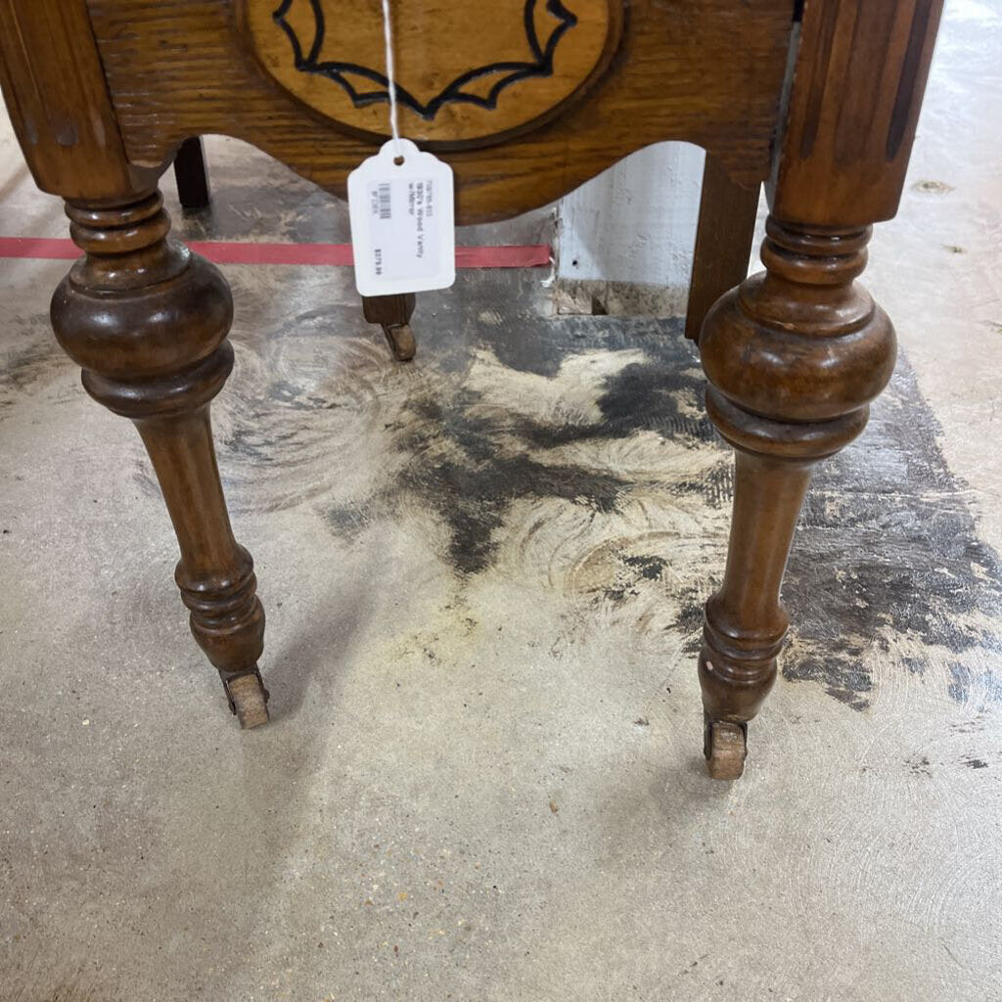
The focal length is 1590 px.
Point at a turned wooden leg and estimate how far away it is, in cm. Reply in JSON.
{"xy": [780, 433], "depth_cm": 67.5}
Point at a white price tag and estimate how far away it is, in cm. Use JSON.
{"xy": [402, 221], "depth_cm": 66.4}
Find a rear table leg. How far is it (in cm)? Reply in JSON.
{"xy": [392, 321], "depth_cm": 115.1}
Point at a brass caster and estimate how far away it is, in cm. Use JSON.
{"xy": [724, 748], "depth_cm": 79.9}
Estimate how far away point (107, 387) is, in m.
0.710
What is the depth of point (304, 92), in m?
0.631
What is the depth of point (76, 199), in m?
0.665
